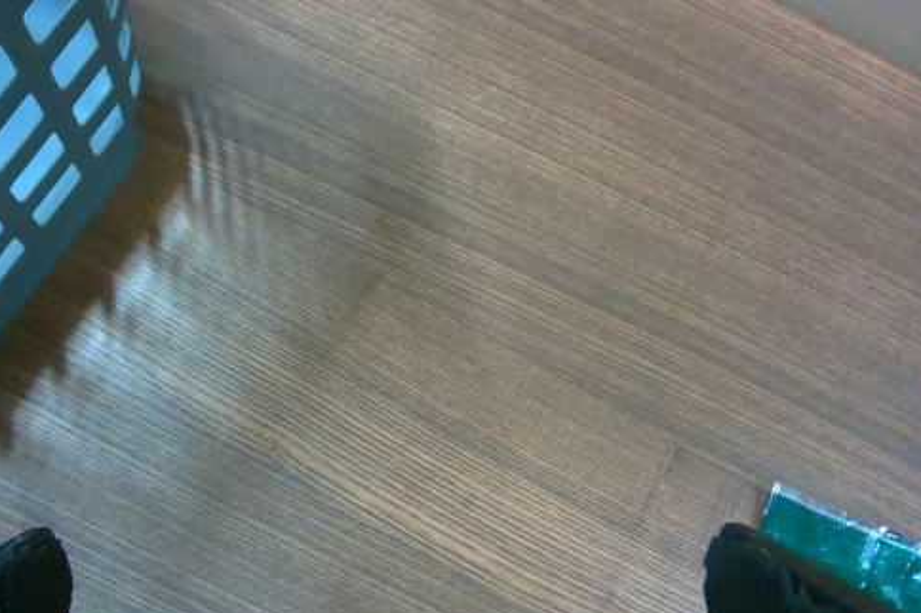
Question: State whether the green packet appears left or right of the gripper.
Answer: To center on the green packet, the arm must translate right.

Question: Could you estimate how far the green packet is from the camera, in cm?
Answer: From the lens, the green packet is about 29.1 centimetres away.

